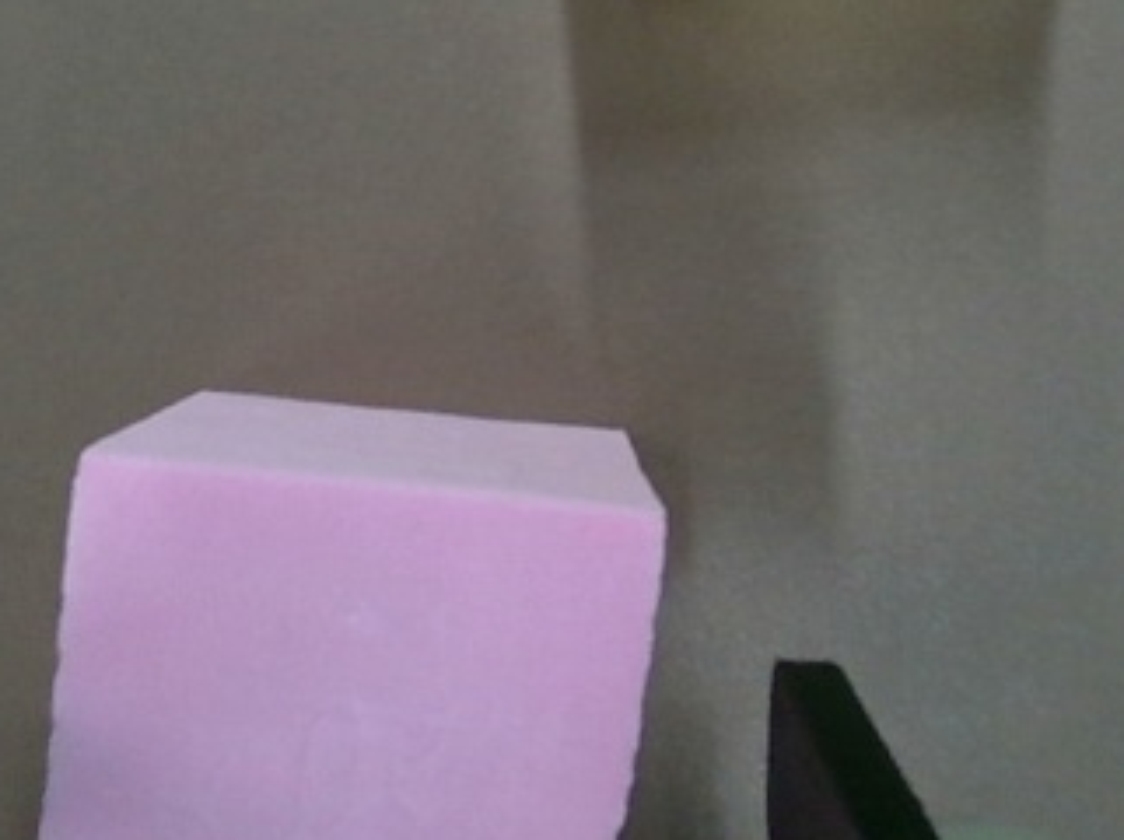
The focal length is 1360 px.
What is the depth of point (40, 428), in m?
0.199
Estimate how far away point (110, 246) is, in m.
0.198
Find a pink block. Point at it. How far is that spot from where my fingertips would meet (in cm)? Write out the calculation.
Where the fingertips would meet: pixel (370, 738), depth: about 16.4 cm
Pink block: pixel (355, 645), depth: about 13.5 cm
Ahead = object depth - fingertip depth = 13.5 - 16.4 = -2.9 cm
Right of the fingertips: about 0.0 cm
Down from the fingertips: about -2.0 cm
Straight-line distance = sqrt(ahead^2 + right^2 + down^2) = sqrt((-2.9)^2 + 0.0^2 + (-2.0)^2) = 3.5 cm
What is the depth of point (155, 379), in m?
0.198
